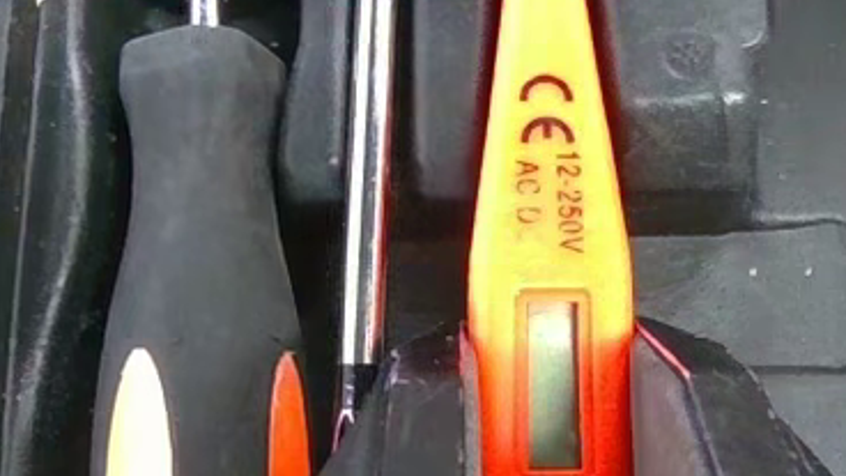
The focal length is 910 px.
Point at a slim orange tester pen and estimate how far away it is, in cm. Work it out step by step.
Location: (532, 189)
Endpoints: (472, 350), (628, 347)
Span in the image = sqrt((628 - 472)^2 + (350 - 347)^2) = 156 px
Actual span ≈ 1.6 cm
Distance from the camera = focal length * actual span / span in the image = 910 * 1.6 / 156 = 9.3 cm
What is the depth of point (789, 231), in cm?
11.3
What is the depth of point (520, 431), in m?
0.091
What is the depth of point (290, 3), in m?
0.110
